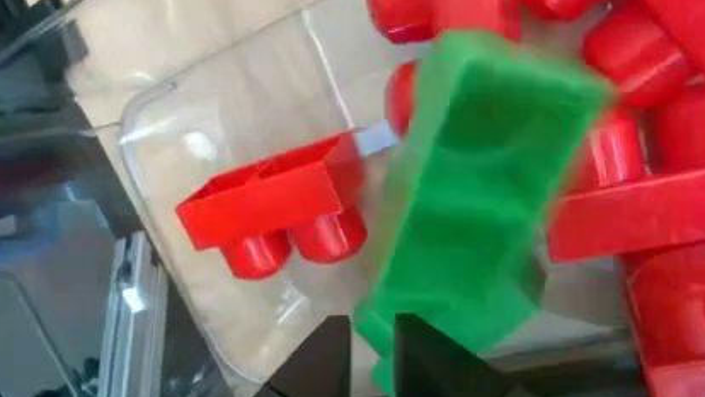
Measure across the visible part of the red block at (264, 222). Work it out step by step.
Real size ≈ 6.5 cm
Edges: (195, 245), (358, 191)
Size in pixels = √((358 - 195)² + (245 - 191)²) = 172 px
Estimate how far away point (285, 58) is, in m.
0.21
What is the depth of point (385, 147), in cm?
20.2
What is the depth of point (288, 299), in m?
0.24
